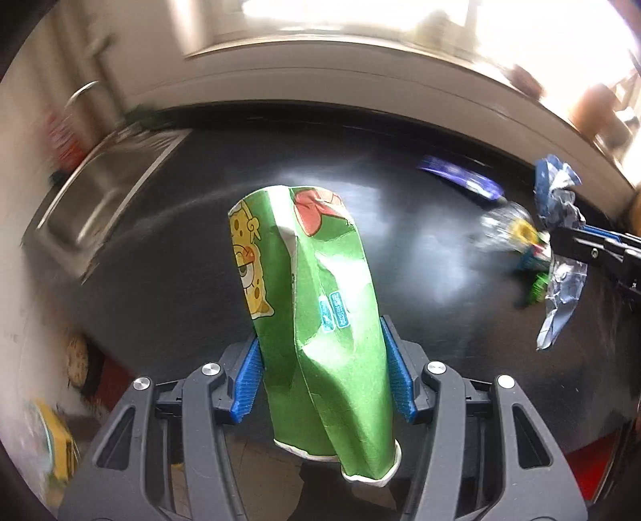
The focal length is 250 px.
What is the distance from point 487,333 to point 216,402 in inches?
11.21

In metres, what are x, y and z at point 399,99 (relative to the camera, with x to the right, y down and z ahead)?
(0.137, -0.281, 0.348)

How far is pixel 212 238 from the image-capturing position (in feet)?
0.980

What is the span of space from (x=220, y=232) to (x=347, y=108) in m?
0.313

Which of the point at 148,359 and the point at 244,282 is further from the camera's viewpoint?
the point at 148,359

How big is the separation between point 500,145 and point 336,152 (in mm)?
322

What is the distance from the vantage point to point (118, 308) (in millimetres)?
253

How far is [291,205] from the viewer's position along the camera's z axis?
0.095 metres

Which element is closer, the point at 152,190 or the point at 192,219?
the point at 192,219

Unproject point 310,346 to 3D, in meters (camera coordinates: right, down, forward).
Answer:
(-0.004, 0.031, 0.084)

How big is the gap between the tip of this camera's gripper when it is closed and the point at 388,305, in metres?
0.141

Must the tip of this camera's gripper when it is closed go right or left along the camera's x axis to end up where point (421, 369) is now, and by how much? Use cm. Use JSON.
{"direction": "right", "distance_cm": 3.7}

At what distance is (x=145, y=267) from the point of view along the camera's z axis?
0.923 ft

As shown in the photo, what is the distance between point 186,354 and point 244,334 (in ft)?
0.248

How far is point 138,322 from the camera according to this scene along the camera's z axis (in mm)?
244

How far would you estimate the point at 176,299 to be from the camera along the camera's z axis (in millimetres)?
259

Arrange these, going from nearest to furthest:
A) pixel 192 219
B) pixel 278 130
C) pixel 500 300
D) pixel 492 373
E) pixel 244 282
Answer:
pixel 244 282 < pixel 492 373 < pixel 500 300 < pixel 192 219 < pixel 278 130

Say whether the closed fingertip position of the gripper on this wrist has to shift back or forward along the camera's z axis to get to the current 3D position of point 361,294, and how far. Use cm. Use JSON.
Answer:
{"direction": "back", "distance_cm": 3.1}

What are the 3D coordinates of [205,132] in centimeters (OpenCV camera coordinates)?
(-24.8, -27.4, 43.4)

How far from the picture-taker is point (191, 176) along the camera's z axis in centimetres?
36.3

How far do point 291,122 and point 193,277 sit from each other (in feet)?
1.139

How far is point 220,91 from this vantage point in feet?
1.339

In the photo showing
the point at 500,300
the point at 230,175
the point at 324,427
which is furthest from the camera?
the point at 230,175

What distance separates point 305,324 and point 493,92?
1.491 feet

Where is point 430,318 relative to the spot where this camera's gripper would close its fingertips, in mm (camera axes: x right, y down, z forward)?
(119, 28, 113)

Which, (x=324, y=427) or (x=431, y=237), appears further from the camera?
(x=431, y=237)

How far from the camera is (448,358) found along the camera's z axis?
0.220 metres
